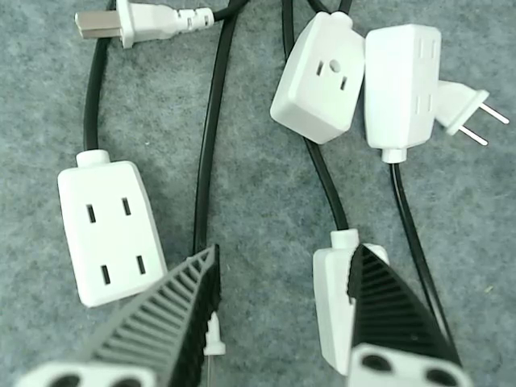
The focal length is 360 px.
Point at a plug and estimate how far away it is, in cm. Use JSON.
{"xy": [108, 219], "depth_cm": 13.0}
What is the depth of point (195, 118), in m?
0.16
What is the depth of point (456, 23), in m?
0.20
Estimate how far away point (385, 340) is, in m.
0.08
